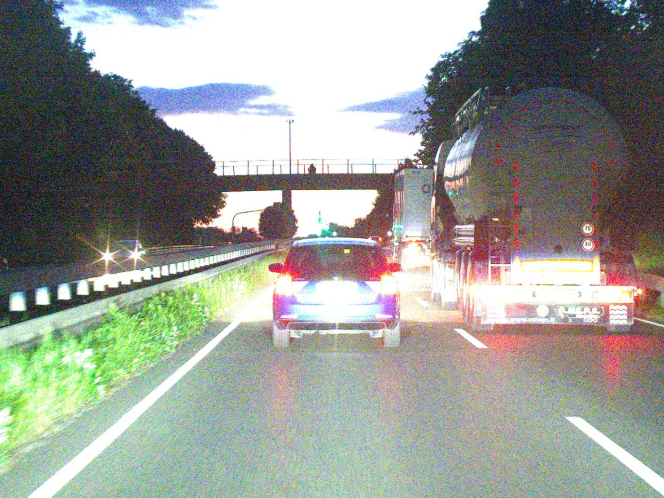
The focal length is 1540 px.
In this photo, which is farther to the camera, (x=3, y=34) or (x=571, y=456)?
(x=3, y=34)

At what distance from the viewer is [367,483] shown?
30.5 feet

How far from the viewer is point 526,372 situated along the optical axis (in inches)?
662

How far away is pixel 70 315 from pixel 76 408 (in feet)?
13.0

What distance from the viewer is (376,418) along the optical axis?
1262 centimetres

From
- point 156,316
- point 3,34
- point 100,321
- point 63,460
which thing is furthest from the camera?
point 3,34

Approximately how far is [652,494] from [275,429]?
3.74 m

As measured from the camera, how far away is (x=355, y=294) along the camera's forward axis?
61.4 feet

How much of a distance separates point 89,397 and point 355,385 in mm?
3200

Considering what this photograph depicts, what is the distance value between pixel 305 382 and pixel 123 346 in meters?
1.97

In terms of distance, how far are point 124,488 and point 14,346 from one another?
4074 millimetres

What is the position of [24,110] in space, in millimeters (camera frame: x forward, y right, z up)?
(59082, -11785, 5266)

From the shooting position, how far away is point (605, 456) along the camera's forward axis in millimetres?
10538

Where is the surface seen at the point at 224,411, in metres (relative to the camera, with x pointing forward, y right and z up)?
(12.99, -0.90, -1.36)

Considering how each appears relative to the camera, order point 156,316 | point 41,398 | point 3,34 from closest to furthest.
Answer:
point 41,398 → point 156,316 → point 3,34

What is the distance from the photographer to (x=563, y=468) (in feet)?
32.9

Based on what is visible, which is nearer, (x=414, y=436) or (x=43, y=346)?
(x=414, y=436)

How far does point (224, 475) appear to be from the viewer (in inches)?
379

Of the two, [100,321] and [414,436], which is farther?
[100,321]

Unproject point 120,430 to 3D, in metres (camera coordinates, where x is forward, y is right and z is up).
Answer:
(11.74, -1.61, -1.37)

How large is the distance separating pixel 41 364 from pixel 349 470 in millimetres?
3382

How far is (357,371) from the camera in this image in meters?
16.7

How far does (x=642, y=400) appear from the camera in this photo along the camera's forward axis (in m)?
14.1
